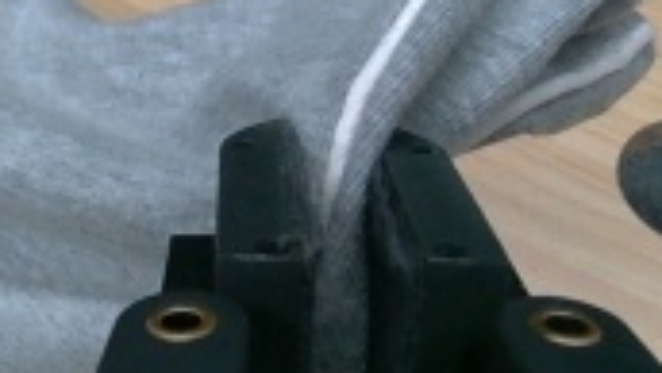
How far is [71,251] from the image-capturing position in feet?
0.416

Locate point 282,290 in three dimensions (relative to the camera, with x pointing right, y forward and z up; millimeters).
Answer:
(-5, 76, -9)

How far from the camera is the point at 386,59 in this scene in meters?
0.099

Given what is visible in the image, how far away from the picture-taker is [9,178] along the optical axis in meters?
0.124

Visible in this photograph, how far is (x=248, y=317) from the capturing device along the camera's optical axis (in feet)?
0.249

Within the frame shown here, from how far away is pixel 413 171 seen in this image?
0.301ft

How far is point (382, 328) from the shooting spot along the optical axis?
87 mm

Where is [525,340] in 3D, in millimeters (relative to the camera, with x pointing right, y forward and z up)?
(16, 72, -13)

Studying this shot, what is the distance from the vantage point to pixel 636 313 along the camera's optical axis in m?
0.257

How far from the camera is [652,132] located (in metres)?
0.292

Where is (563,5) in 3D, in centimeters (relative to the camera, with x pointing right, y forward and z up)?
(3.0, 11.0, 2.3)

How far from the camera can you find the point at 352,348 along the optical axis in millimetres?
94

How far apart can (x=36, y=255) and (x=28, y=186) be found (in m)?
0.013
